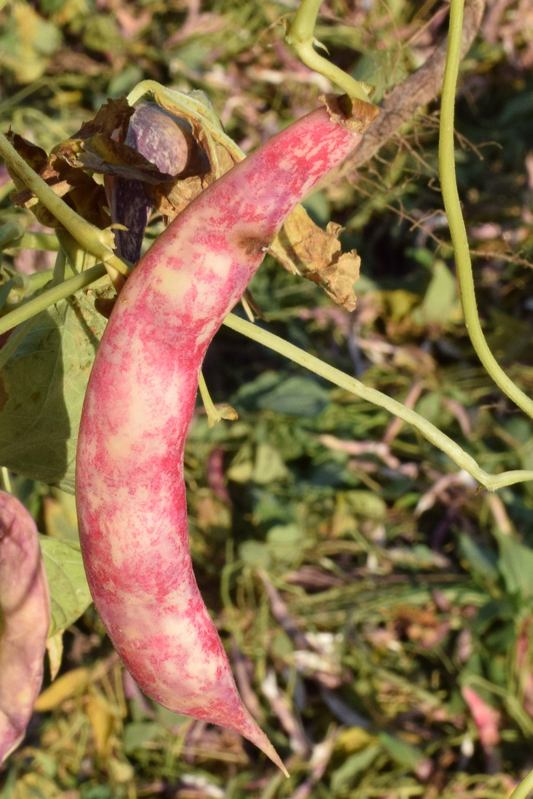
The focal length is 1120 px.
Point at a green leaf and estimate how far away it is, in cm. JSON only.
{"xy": [64, 582], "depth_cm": 28.3}
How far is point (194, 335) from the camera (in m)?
0.20
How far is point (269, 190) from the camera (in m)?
0.20
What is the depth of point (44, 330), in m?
0.25
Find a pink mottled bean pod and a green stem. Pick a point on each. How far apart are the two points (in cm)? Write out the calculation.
Pink mottled bean pod: pixel (162, 419), depth: about 20.5 cm
Green stem: pixel (208, 402), depth: about 23.1 cm
Offset in the image plane: about 0.8 cm
Depth offset = 23.1 - 20.5 = 2.6 cm
Distance = sqrt(offset in the image plane^2 + depth offset^2) = sqrt(0.8^2 + 2.6^2) = 2.7 cm
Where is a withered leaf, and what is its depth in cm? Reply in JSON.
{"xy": [318, 256], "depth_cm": 23.0}
